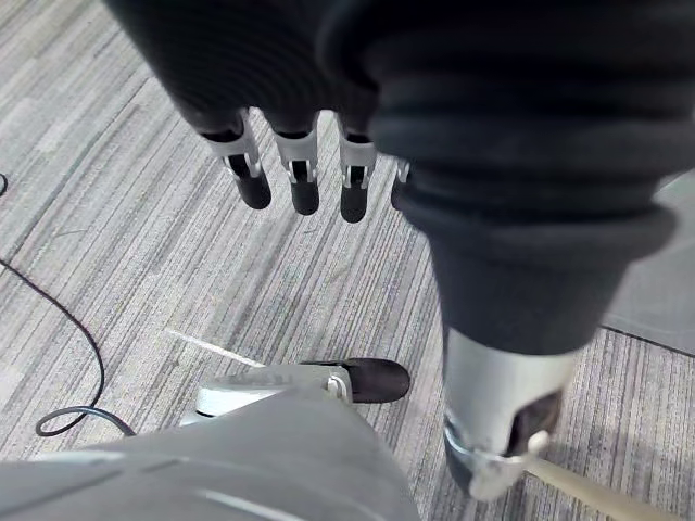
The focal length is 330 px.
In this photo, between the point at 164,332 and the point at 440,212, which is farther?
the point at 164,332

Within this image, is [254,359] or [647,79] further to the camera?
[254,359]

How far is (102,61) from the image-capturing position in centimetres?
76.0

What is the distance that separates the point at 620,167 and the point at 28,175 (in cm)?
95.1

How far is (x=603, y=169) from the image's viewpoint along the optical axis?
0.209 ft

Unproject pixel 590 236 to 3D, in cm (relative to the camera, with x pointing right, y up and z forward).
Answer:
(4.1, 0.6, 5.7)

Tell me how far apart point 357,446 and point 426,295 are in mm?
410

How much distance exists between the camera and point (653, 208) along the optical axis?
76 millimetres

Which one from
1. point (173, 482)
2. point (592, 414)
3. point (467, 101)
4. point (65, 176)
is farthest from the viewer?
point (65, 176)

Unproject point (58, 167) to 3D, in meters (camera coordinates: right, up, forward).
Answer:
(-0.605, 0.211, 0.674)

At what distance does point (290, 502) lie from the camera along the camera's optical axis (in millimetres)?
142

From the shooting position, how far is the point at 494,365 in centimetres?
7.6

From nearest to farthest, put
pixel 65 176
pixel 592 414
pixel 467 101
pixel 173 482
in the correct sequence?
pixel 467 101 → pixel 173 482 → pixel 592 414 → pixel 65 176

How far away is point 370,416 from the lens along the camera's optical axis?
1.751ft

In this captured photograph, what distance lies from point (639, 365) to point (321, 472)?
24.62 inches

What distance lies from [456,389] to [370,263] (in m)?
0.534

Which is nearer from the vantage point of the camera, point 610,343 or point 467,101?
point 467,101

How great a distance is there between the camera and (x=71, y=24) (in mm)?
794

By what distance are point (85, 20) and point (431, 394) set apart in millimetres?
1164

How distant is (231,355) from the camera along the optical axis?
56.2 centimetres

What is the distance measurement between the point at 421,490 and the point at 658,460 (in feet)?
1.219

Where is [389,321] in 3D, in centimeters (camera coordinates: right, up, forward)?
(6.1, -9.0, 58.1)

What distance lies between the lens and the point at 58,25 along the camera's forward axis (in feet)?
2.598
